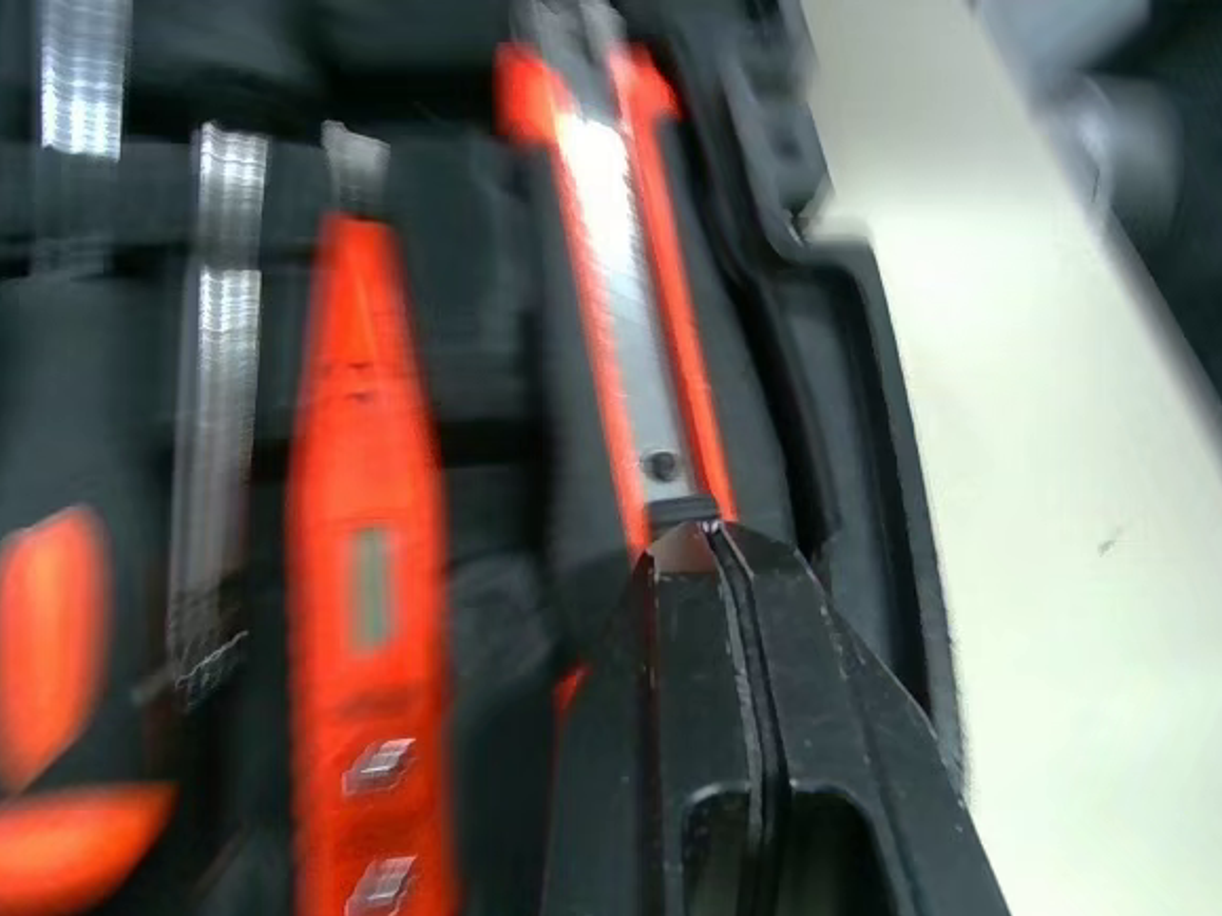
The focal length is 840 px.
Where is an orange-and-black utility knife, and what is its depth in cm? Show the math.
Pixel: (370, 691)
Edge pixels: (289, 593), (443, 589)
Apparent span = sqrt((443 - 289)**2 + (593 - 589)**2) = 154 px
True span ~ 1.9 cm
Distance = focal length * true span / apparent span = 840 * 1.9 / 154 = 10.4 cm
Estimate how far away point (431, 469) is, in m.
0.114
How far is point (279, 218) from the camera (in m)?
0.119
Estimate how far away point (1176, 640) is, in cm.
13.6
